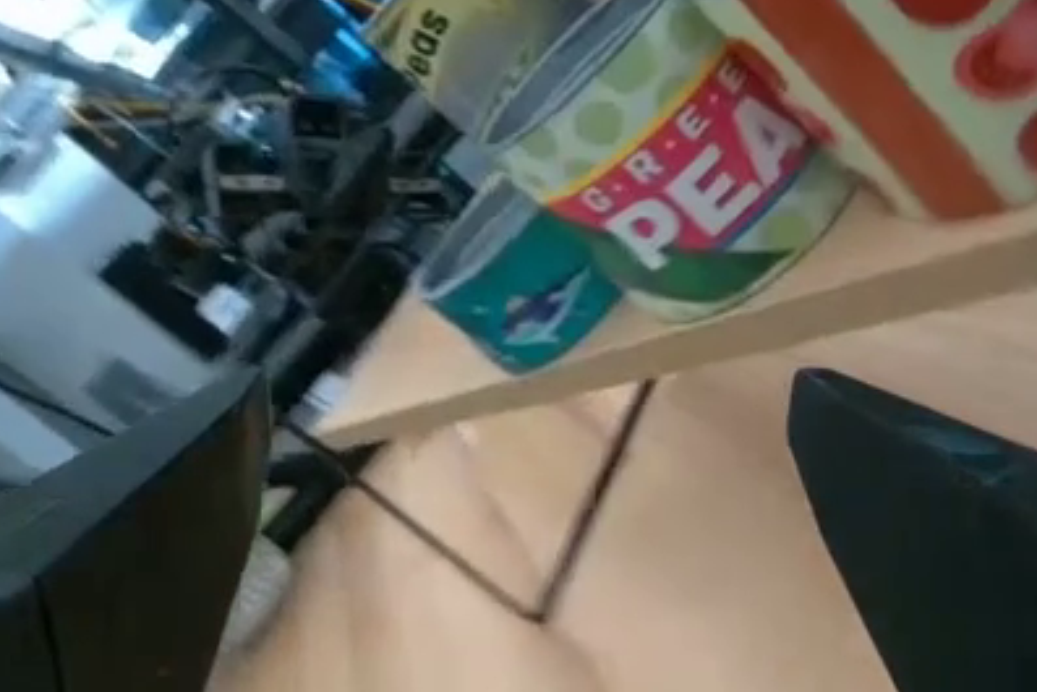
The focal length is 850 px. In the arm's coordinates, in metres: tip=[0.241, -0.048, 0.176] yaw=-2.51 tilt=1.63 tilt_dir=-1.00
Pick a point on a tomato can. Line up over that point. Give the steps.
Tomato can: at (967, 1)
Spot straight below the gripper: below the image
Error right in the image ≈ 0.077 m
Error up in the image ≈ 0.022 m
Image right, in the arm's axes = (cos(yaw), sin(yaw)) = (cos(-2.51), sin(-2.51)) = (-0.807, -0.590)
Image up, in the arm's axes = (-sin(yaw), cos(yaw)) = (0.590, -0.807)
Move = error right × image right + error up × image up = 0.077 × (-0.807, -0.590) + 0.022 × (0.590, -0.807) = (-0.049, -0.063) m
New position = tip + move = (0.241, -0.048) + (-0.049, -0.063) = (0.192, -0.111) m
Length of the move = √((-0.049)² + (-0.063)²) = 0.080 m
Lined up before moving (within 0.02 m)? 0.080 ≥ 0.02, so no
